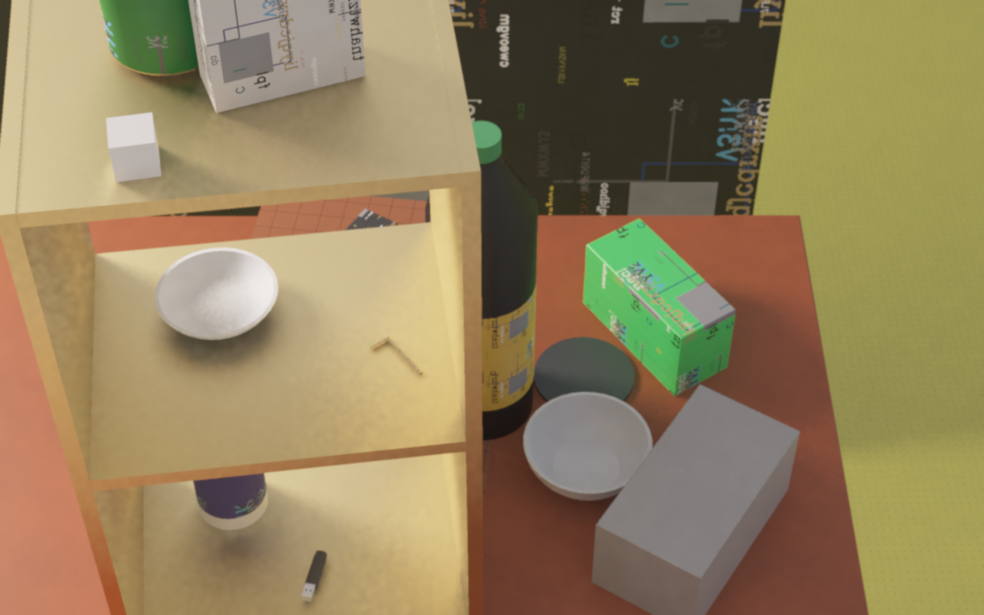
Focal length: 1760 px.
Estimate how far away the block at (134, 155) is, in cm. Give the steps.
True size ~ 3.6 cm
Edges: (129, 115), (137, 178)
Size in the image = sqrt((137 - 129)**2 + (178 - 115)**2) = 64 px
Distance = focal length * true size / size in the image = 1760 * 3.6 / 64 = 99.0 cm
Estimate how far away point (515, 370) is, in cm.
145.6
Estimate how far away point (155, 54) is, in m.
1.04
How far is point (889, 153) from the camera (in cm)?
285.3
